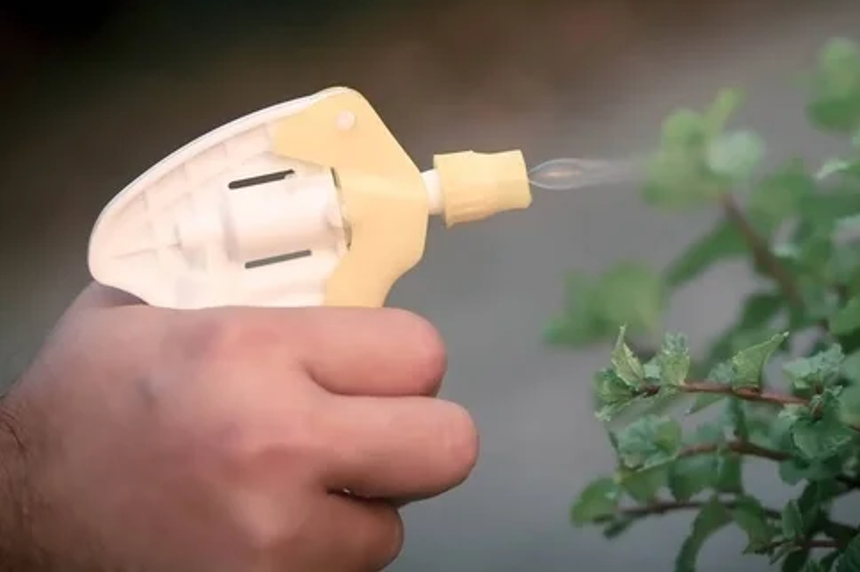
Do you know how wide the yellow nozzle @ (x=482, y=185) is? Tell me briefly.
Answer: 1.6 cm wide.
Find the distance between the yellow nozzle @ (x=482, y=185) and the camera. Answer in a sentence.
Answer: I'd estimate 50.1 cm.
